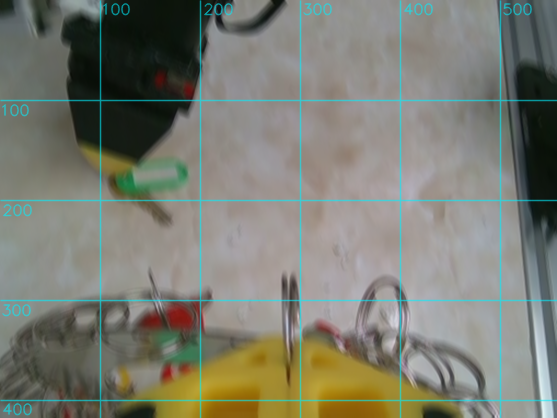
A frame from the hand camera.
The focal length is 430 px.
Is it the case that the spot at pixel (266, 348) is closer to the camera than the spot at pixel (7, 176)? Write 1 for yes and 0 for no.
1
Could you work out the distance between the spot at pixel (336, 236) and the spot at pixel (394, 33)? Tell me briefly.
I'd say 0.261 m.
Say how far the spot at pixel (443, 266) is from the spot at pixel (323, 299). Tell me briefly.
Around 0.097 m, point to point.
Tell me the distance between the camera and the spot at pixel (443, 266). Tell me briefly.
Maybe 0.310 m.
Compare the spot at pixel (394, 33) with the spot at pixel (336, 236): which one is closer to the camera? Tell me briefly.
The spot at pixel (336, 236) is the nearer one.
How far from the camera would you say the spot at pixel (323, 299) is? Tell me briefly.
0.280 m or so.
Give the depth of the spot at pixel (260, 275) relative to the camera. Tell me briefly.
0.280 m, roughly.
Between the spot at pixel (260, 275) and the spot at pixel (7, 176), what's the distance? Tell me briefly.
Just about 0.178 m.
